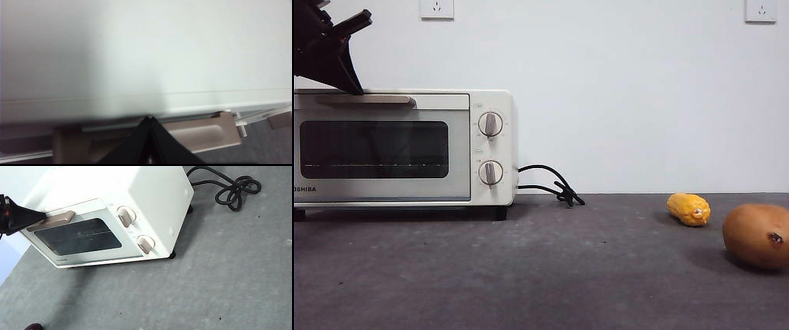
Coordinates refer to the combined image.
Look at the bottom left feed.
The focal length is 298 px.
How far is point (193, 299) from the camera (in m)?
0.545
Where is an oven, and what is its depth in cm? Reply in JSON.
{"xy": [117, 202], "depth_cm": 52.7}
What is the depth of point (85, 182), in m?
0.601
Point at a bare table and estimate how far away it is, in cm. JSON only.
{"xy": [217, 294], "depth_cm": 52.5}
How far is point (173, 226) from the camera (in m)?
0.618
